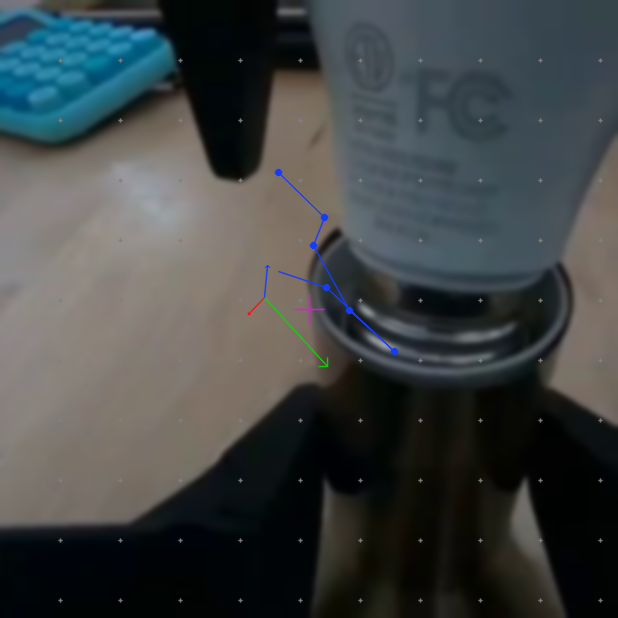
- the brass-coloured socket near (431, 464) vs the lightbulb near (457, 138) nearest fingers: the brass-coloured socket
